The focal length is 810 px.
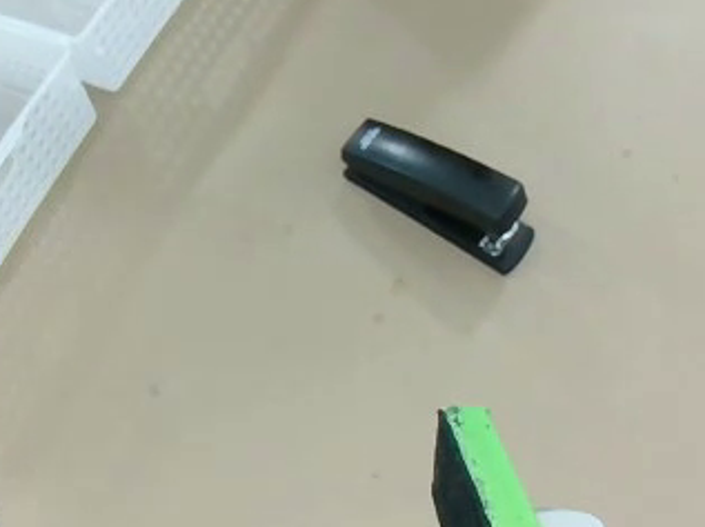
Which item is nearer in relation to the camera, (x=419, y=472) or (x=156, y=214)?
(x=419, y=472)

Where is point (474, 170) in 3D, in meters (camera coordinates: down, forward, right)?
(-0.049, 0.426, 0.065)

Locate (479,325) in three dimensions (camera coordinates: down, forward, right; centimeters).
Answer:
(3.5, 44.7, 7.1)

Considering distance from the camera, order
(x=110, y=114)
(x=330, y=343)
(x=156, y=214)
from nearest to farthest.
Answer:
(x=330, y=343), (x=156, y=214), (x=110, y=114)

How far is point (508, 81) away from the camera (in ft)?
1.68

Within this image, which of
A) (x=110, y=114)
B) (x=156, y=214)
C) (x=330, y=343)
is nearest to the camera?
(x=330, y=343)

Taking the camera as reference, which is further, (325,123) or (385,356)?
(325,123)

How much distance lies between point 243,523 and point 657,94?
1.195 ft

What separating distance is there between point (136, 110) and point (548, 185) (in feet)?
0.93

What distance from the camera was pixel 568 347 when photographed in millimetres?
435

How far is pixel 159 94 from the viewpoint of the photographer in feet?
1.79

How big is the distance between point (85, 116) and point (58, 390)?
19.0 centimetres

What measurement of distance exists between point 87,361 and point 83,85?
0.697ft

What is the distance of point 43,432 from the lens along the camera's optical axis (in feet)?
1.49

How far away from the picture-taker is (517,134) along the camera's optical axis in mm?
494

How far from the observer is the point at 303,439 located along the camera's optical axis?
434 mm

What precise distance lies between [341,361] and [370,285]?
0.05 metres

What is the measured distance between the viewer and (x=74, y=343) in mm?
475

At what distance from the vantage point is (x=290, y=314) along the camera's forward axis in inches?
18.29

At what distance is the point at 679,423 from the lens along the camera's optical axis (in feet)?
1.34

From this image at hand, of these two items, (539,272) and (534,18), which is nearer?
(539,272)

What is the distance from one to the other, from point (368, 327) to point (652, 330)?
0.16 meters

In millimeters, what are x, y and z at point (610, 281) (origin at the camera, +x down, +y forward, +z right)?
(10, 447, 148)
